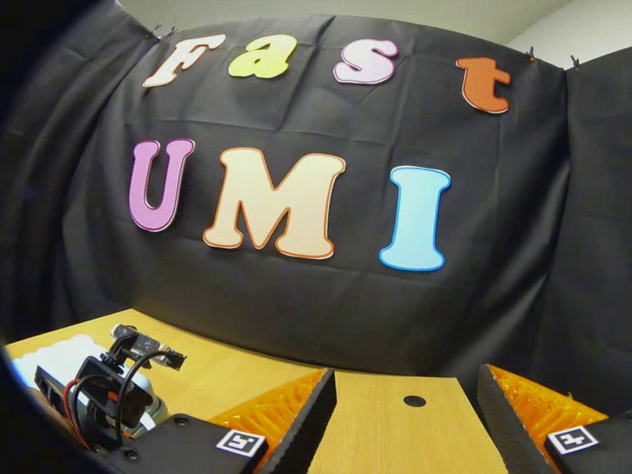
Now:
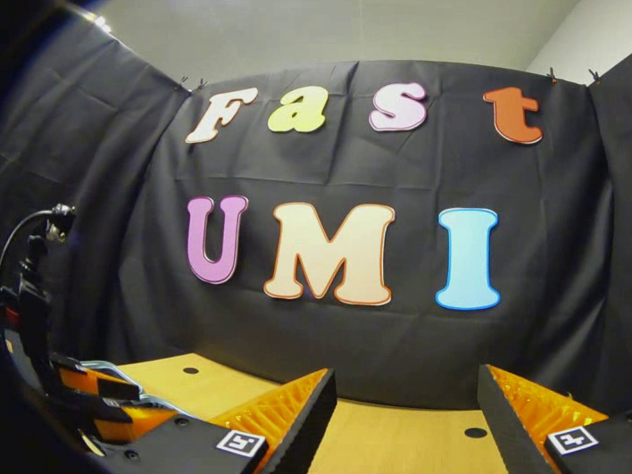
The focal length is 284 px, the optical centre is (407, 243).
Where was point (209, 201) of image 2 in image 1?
[155, 144]
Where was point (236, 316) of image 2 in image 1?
[173, 267]
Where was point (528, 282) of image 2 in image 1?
[474, 249]
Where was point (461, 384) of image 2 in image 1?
[401, 348]
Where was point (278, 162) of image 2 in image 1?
[233, 106]
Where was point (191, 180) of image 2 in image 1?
[141, 124]
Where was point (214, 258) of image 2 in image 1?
[155, 204]
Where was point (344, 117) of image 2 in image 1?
[308, 66]
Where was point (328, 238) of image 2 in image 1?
[274, 186]
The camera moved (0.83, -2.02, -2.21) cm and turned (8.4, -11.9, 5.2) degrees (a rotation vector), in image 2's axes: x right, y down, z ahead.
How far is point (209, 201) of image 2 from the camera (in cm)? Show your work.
In image 1: (155, 144)
Lens distortion: too large to triangulate
Depth ≈ 75.7 cm
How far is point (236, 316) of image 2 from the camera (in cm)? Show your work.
In image 1: (173, 267)
Lens distortion: too large to triangulate
Depth ≈ 71.6 cm
